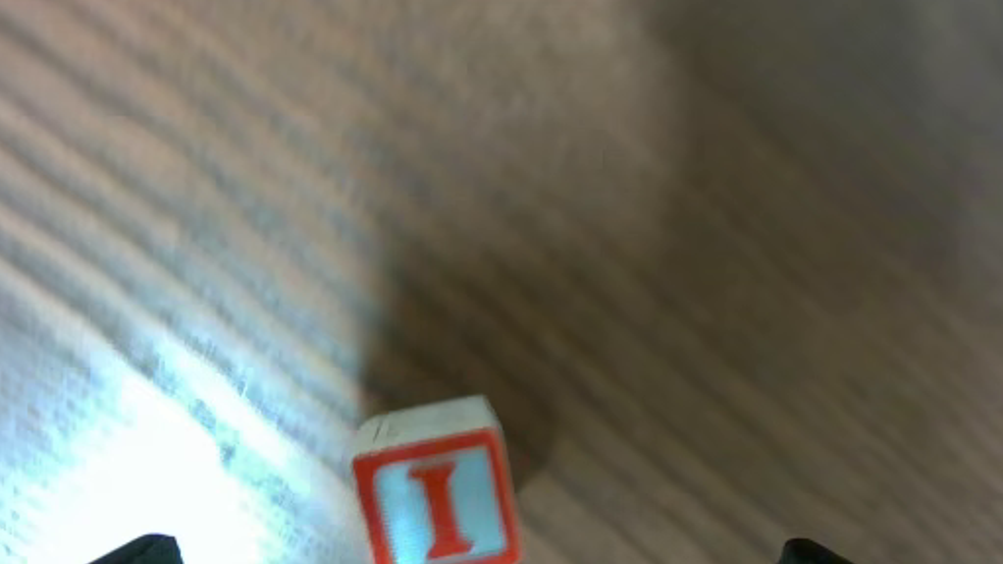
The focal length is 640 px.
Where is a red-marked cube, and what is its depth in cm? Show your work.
Position in the image: (430, 451)
Edge pixels: (363, 510), (509, 479)
Apparent span = √((509 − 363)² + (510 − 479)²) = 149 px
Real span ≈ 2.9 cm
Depth = focal length × real span ÷ apparent span = 640 × 2.9 ÷ 149 = 12.5 cm
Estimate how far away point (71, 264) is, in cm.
14.3
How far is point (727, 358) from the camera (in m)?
0.160
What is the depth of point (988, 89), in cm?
15.9
